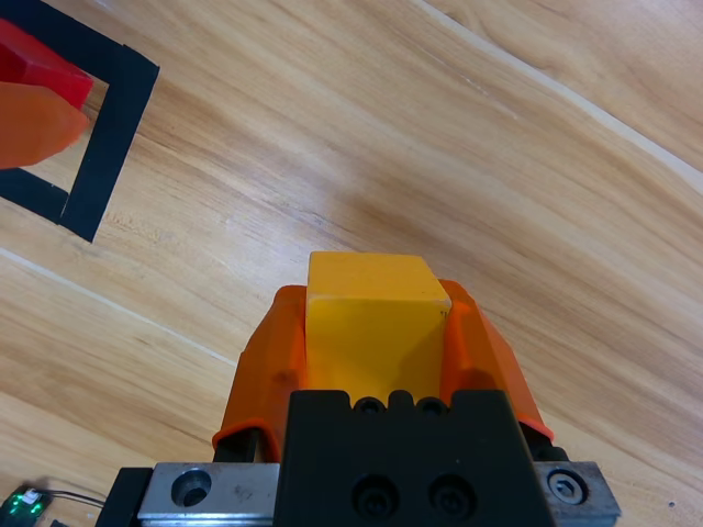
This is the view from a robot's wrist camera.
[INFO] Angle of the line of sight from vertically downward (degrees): 15
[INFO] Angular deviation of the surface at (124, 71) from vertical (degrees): 90
